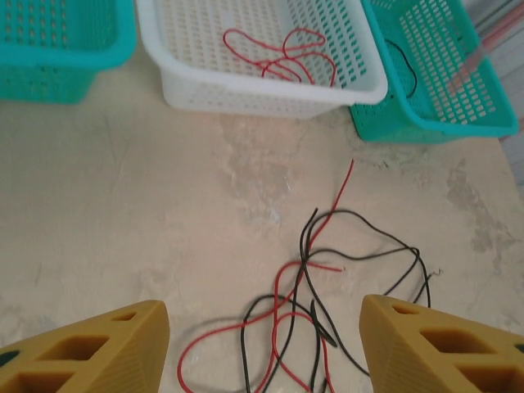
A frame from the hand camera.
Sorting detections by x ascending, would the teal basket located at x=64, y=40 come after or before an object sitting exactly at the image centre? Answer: Before
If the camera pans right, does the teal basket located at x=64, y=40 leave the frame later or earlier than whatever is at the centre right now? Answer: Earlier
